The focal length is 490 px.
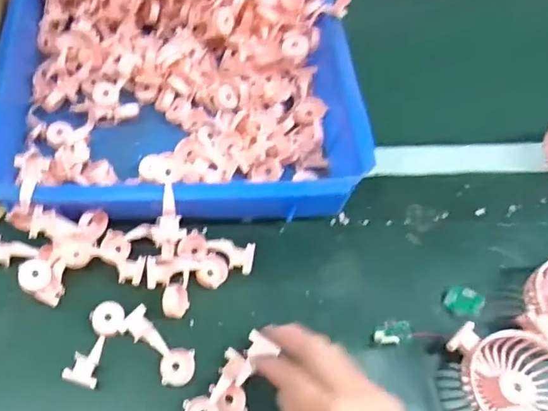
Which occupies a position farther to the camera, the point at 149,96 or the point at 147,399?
the point at 149,96

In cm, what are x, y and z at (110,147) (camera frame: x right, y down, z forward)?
(-18.2, -6.5, 51.9)

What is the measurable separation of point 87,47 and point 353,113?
0.305 meters

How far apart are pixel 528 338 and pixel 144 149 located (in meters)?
0.406

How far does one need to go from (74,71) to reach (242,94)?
19.8cm

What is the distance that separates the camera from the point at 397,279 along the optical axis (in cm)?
50.9

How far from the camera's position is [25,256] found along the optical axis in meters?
0.423

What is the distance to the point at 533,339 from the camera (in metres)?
0.473

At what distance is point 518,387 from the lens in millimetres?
457

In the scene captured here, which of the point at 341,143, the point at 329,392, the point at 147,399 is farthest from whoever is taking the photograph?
the point at 341,143

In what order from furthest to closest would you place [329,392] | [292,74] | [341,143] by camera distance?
[292,74]
[341,143]
[329,392]

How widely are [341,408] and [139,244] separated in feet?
0.766

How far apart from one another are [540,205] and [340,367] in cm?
34.6

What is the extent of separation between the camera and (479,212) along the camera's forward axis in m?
0.565

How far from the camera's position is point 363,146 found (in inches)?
19.35

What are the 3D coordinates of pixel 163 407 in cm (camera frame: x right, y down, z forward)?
(-9.6, 17.5, 40.8)

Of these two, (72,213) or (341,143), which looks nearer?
(72,213)

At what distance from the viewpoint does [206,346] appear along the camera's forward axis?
0.441m

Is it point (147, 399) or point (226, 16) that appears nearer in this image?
point (147, 399)

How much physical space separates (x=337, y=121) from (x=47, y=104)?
0.315m

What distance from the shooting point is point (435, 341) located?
475mm

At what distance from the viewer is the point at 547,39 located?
68.87 inches

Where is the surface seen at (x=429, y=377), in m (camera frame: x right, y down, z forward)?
(0.135, 0.156, 0.474)
